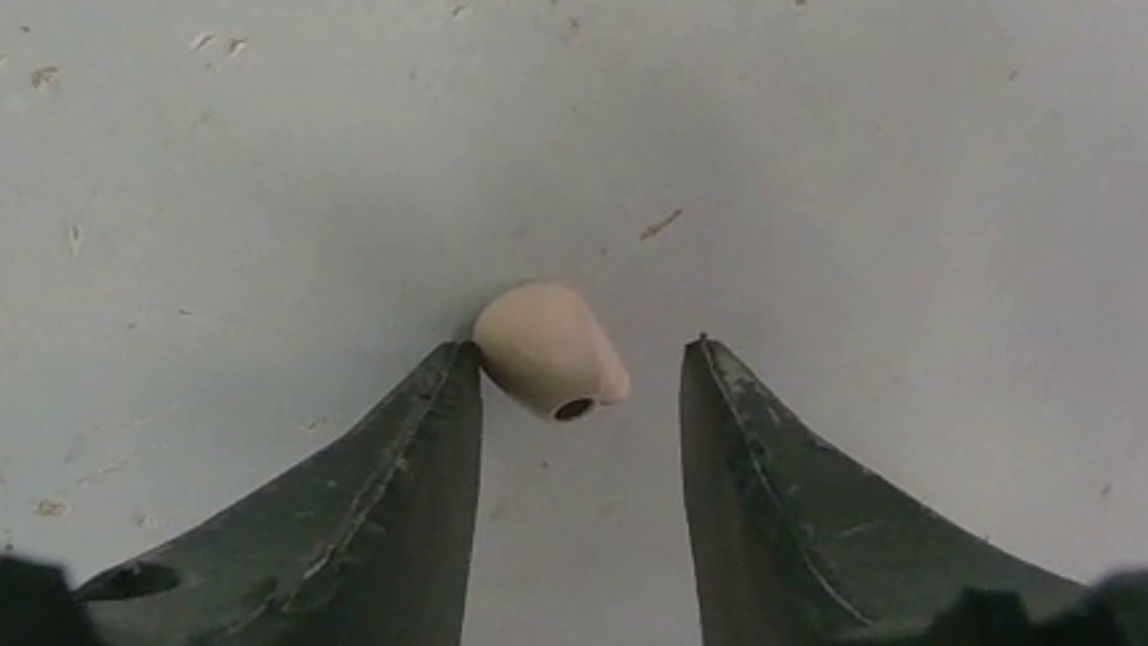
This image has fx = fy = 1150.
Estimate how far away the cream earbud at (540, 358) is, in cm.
14.3
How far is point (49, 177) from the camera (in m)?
0.109
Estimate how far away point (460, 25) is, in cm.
12.8
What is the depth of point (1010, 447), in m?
0.263
